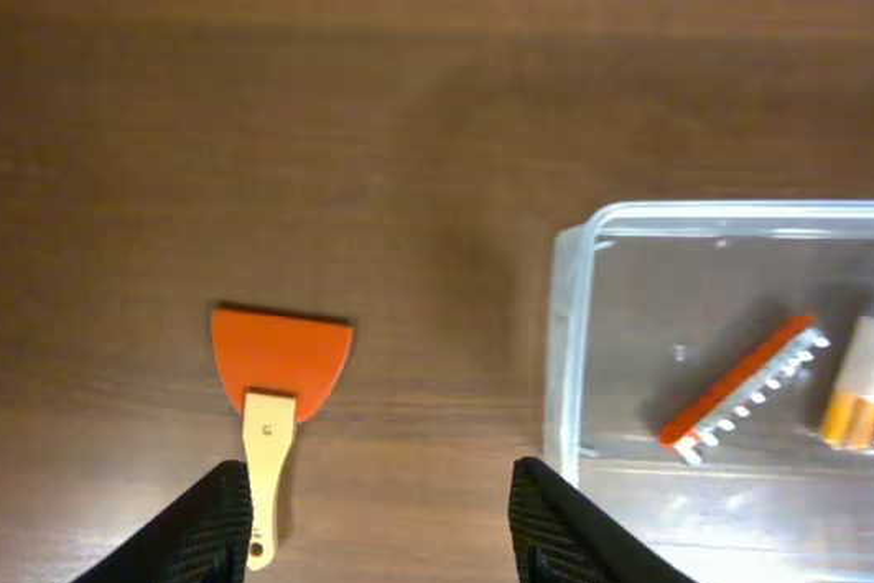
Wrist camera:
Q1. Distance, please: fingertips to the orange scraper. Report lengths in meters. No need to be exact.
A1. 0.28 metres

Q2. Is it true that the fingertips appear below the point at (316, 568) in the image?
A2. no

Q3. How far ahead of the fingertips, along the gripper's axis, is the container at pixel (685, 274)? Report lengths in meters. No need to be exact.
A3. 0.25 metres

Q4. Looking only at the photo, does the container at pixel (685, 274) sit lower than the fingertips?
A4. no

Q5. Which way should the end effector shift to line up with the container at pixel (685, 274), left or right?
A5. right

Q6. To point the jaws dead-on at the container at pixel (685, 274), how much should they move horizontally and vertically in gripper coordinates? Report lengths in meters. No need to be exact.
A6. right: 0.20 metres and down: 0.07 metres

